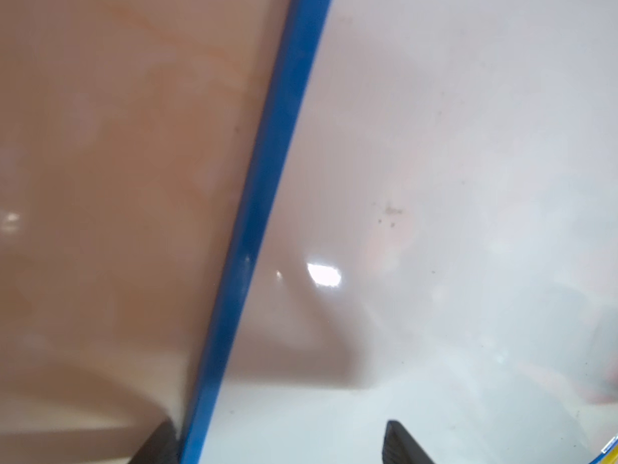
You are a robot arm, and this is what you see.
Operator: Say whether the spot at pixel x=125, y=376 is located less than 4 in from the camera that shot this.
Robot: yes
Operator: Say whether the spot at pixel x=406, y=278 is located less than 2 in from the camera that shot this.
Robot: no
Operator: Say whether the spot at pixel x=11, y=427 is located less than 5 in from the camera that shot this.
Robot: yes
